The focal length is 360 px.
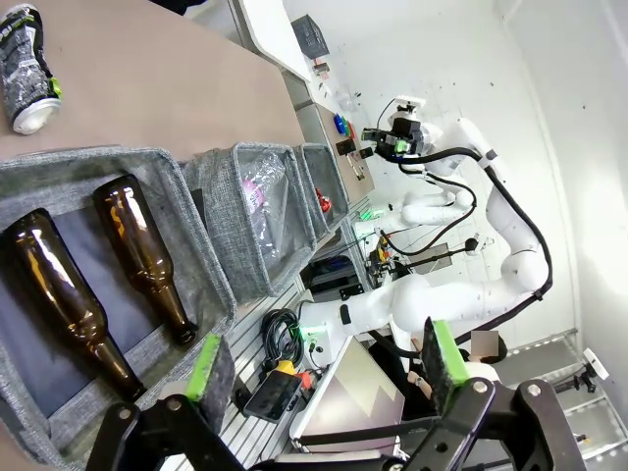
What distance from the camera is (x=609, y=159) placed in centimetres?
191.9

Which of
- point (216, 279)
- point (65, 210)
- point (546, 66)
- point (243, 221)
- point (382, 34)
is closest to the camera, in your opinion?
point (65, 210)

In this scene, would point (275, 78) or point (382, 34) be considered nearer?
point (275, 78)

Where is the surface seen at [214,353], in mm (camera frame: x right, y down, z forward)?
(-36, 40, 118)

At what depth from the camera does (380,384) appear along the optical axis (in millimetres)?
1240

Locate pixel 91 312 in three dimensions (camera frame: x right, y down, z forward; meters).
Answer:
(-0.190, 0.061, 0.258)

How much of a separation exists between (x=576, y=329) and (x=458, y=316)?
12.848ft

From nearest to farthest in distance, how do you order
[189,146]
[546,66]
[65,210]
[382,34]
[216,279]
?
[65,210]
[216,279]
[189,146]
[546,66]
[382,34]

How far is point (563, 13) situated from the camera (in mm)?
1652

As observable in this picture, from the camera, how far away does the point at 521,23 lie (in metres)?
2.336

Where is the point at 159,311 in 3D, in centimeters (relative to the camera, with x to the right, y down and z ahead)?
(-17.6, 8.0, 37.2)

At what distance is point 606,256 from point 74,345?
354.6 centimetres

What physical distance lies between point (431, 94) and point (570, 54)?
1493 millimetres

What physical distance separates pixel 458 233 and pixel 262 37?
295.2 cm

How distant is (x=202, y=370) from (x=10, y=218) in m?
0.270

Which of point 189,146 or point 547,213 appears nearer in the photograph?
point 189,146

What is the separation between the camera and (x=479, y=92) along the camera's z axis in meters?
3.018

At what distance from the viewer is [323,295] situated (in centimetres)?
225.9

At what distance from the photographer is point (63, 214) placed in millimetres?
293

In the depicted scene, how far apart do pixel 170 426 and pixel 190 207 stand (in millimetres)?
331

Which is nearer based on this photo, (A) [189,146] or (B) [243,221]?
(B) [243,221]

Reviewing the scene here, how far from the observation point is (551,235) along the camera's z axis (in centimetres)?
323.8

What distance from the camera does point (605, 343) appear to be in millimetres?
2718
